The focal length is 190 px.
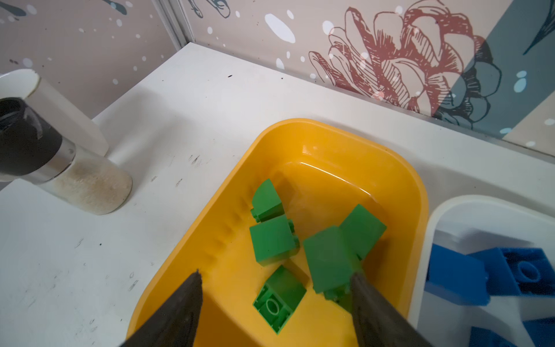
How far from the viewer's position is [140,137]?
1.035 ft

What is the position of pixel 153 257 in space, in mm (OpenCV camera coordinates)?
(-142, 93, 222)

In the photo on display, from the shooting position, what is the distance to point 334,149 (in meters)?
0.216

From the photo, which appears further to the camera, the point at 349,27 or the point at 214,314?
the point at 349,27

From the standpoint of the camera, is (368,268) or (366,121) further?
(366,121)

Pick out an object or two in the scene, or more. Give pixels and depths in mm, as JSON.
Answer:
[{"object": "yellow tub", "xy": [345, 180], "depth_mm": 234}]

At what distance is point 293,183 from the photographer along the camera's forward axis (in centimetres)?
24.4

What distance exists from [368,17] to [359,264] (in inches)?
11.57

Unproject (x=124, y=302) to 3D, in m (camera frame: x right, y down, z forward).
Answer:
(-0.160, 0.130, 0.203)

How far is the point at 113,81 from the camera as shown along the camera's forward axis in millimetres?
411

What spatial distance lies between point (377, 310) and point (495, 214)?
0.543ft

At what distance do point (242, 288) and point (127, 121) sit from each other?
1.068 feet

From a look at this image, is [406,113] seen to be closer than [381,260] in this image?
No

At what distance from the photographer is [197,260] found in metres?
0.183

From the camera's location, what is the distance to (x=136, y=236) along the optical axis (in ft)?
0.775

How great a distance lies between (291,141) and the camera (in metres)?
0.231

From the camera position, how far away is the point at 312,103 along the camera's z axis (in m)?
0.314

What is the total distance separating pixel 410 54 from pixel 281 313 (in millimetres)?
335
